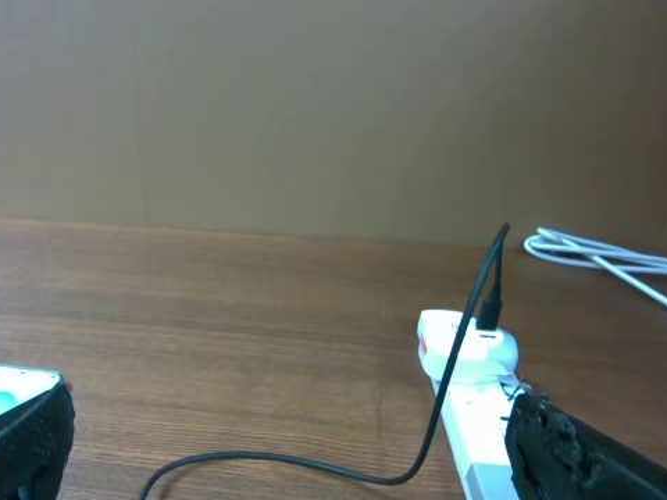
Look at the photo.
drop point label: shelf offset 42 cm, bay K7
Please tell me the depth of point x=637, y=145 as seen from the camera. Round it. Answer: About 0.61 m.
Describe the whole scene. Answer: A brown wood-grain surface meets a plain, dull-coloured wall. On the right, a black cable is plugged into a white adapter on a white strip, with a loosely coiled white cable behind it. Black gripper fingers show at the lower left and lower right edges, and part of a pale object is visible by the left one.
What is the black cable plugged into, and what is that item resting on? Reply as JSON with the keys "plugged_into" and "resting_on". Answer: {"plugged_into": "white adapter", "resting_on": "white power strip"}
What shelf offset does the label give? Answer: 42 cm
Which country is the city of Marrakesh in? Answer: Marrakesh is in Morocco.
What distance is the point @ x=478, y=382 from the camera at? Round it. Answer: About 0.35 m.
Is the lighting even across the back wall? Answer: No, darker toward the right
